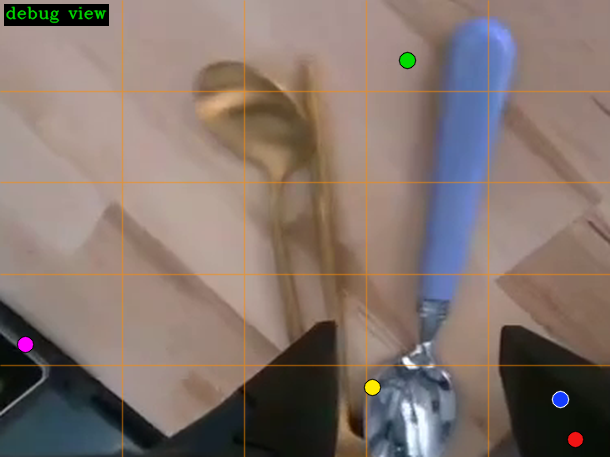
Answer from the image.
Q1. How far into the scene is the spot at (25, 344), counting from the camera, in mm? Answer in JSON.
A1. {"answer_mm": 266}

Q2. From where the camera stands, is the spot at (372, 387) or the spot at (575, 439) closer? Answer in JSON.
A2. {"answer": "spot at (575, 439)"}

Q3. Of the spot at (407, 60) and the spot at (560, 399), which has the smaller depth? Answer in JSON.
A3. {"answer": "spot at (560, 399)"}

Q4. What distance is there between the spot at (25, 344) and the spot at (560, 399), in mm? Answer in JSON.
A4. {"answer_mm": 258}

